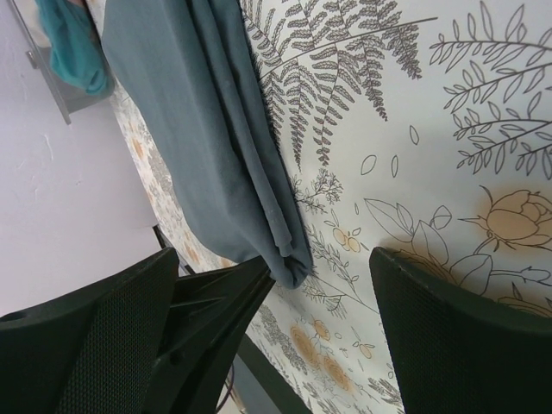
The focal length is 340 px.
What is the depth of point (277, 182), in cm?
19.2
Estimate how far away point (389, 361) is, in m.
0.18
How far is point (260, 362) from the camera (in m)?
0.47
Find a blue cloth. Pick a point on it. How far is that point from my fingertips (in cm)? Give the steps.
Where the fingertips would meet: at (273, 254), depth: about 14.9 cm
Blue cloth: at (78, 60), depth: about 50.2 cm
Ahead = object depth - fingertip depth = 50.2 - 14.9 = 35.3 cm
Right of the fingertips: about -29.6 cm
Down from the fingertips: about -24.4 cm
Distance = sqrt(ahead^2 + right^2 + down^2) = sqrt(35.3^2 + (-29.6)^2 + (-24.4)^2) = 52.1 cm
